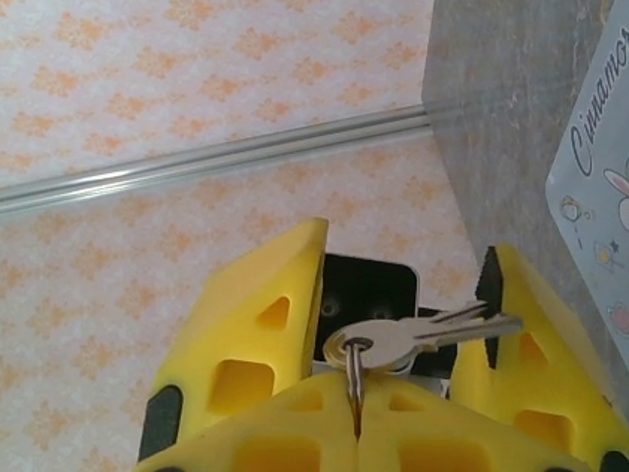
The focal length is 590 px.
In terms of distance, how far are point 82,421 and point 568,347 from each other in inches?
31.70

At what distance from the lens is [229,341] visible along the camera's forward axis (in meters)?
0.11

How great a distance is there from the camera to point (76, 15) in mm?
631

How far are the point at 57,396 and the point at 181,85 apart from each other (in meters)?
0.44

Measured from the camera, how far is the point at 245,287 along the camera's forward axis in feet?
0.35

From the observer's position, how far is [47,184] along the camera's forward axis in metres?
0.90

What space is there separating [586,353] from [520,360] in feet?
0.04

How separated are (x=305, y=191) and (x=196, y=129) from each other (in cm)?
18.5

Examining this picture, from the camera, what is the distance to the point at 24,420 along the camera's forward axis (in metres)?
0.80

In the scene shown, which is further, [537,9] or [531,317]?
[537,9]

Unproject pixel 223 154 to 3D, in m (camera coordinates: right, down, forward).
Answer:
(-0.138, -0.125, 0.897)

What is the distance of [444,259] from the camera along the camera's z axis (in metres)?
0.83

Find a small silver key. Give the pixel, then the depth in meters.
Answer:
[420,336], 0.100 meters

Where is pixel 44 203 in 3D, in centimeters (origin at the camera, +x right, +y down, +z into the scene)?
(-40.4, -5.0, 90.7)

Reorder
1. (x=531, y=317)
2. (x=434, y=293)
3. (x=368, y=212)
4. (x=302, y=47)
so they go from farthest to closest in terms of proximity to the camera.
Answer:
(x=368, y=212) > (x=434, y=293) > (x=302, y=47) > (x=531, y=317)

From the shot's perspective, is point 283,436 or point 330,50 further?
point 330,50

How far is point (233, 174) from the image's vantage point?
91.3 centimetres

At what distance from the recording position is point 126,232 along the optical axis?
2.924 ft
